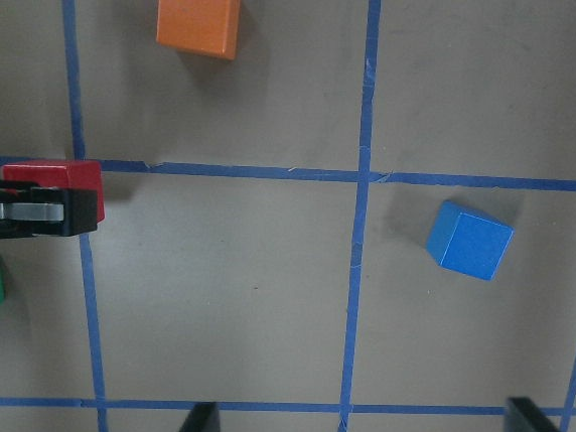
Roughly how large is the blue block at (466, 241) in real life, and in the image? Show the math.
True size ≈ 6.7 cm
Edge pixels: (431, 227), (502, 255)
Size in the image = √((502 - 431)² + (255 - 227)²) = 76 px
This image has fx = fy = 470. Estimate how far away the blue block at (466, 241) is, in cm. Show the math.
Depth = focal length × true size / size in the image = 470 × 6.7 / 76 = 41.4 cm
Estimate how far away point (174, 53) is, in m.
0.38
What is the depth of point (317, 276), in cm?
44.0
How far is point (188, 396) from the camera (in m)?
0.47
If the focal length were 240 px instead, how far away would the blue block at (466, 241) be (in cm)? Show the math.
Depth = focal length × true size / size in the image = 240 × 6.7 / 76 = 21.2 cm
